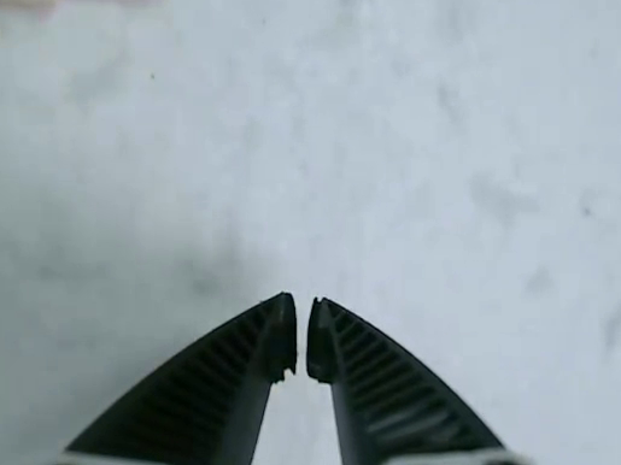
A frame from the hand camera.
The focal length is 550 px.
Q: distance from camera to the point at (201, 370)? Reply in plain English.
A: Looking through the camera, the point at (201, 370) is about 9.9 cm away.
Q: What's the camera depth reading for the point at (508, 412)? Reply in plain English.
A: From where the picture was taken, the point at (508, 412) is about 15.4 cm away.
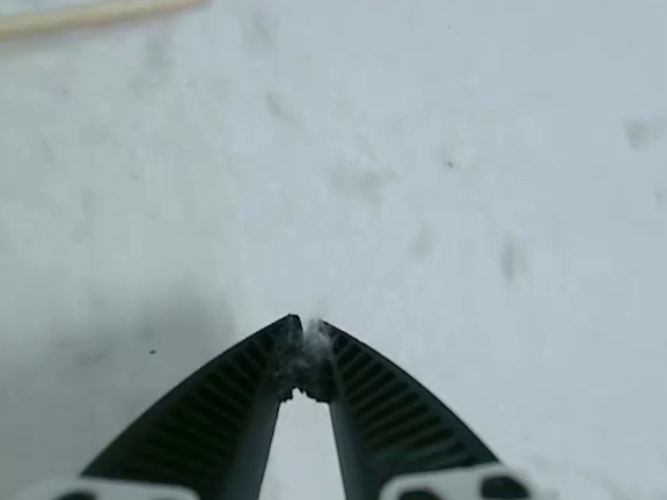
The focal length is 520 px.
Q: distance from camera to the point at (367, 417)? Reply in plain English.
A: Looking through the camera, the point at (367, 417) is about 9.9 cm away.
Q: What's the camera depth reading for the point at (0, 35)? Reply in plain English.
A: From where the picture was taken, the point at (0, 35) is about 12.5 cm away.
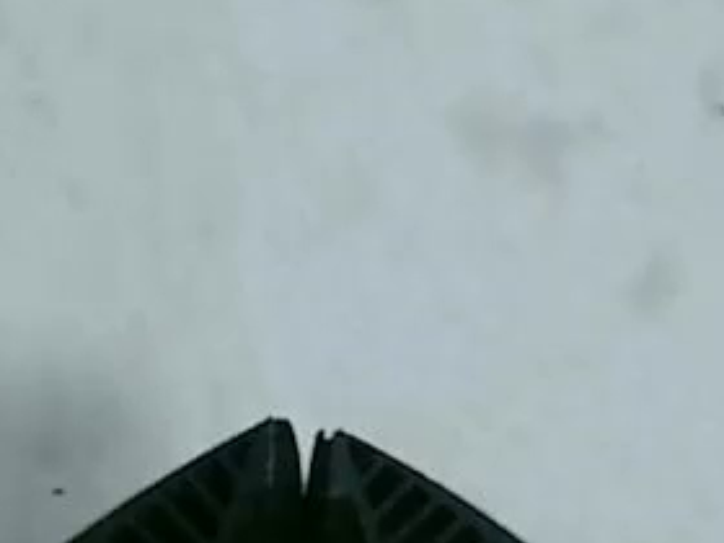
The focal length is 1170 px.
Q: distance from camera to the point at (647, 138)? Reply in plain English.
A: Looking through the camera, the point at (647, 138) is about 15.9 cm away.
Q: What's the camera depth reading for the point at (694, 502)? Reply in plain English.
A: From where the picture was taken, the point at (694, 502) is about 15.3 cm away.
